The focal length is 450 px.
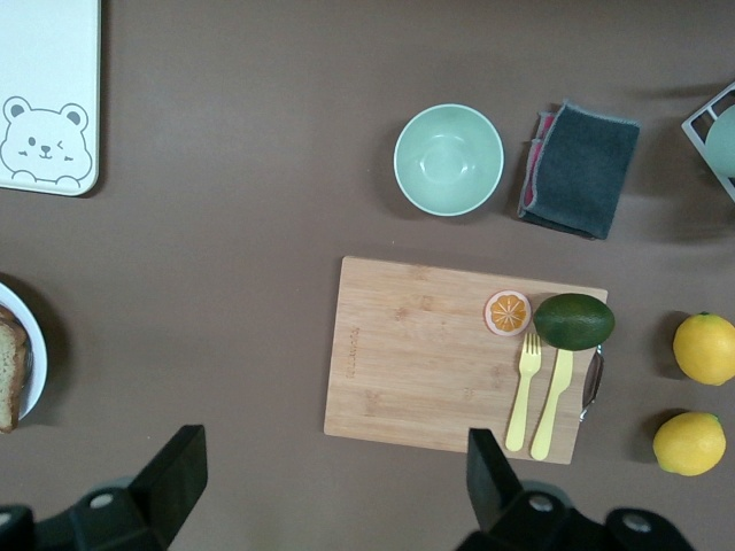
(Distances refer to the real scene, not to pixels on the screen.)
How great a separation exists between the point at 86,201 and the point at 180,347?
0.221m

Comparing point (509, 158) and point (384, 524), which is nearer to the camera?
point (509, 158)

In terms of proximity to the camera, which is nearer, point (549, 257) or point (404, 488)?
point (549, 257)

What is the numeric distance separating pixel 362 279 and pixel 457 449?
259 mm

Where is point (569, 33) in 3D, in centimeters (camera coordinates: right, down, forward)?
(23.1, -28.3, 51.1)

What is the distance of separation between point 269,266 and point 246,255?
0.033m

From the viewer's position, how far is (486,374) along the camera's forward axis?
0.564 m

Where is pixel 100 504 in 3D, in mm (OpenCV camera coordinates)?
(-63, 53, 103)

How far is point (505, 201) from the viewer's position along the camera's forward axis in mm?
542

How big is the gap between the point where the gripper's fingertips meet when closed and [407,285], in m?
0.392

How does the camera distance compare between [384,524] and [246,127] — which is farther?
[384,524]

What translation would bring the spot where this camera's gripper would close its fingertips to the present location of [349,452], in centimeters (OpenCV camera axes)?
(-1.7, 17.8, 43.6)

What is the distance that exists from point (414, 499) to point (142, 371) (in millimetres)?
408

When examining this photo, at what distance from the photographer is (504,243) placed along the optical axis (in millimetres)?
550

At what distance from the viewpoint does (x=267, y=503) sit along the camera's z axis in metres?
0.616

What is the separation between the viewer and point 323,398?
59.0 centimetres

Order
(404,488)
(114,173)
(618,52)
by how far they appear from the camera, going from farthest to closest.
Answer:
(404,488) → (114,173) → (618,52)

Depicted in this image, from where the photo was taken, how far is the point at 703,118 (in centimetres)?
51.3

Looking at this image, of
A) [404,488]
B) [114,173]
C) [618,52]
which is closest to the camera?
[618,52]

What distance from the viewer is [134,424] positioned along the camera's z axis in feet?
1.991

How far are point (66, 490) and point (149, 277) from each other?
34.1 cm

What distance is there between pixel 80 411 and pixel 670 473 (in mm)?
804

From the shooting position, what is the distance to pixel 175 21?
1.724 ft

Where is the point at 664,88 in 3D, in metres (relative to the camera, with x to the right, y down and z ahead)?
(0.345, -0.221, 0.516)

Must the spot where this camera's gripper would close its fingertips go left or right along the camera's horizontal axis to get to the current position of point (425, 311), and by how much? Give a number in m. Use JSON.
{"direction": "right", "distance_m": 0.079}

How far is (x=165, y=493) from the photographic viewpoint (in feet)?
0.394

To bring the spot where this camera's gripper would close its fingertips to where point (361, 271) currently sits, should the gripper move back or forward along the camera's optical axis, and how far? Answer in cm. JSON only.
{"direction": "forward", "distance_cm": 38.4}
